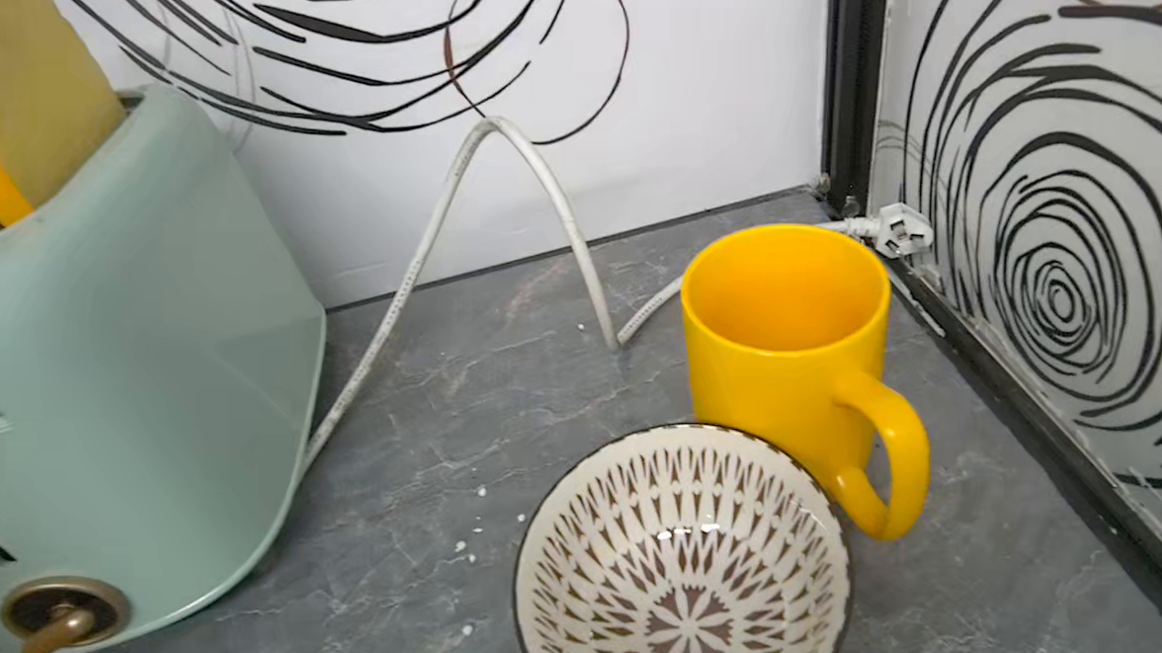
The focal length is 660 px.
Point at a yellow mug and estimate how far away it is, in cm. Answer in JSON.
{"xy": [785, 291], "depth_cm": 29.3}
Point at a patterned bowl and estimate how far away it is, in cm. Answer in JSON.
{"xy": [680, 597], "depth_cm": 26.3}
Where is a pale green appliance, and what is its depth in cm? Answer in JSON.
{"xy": [60, 386], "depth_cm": 22.5}
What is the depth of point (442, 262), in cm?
51.1
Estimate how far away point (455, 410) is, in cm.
38.3
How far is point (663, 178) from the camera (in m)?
0.512
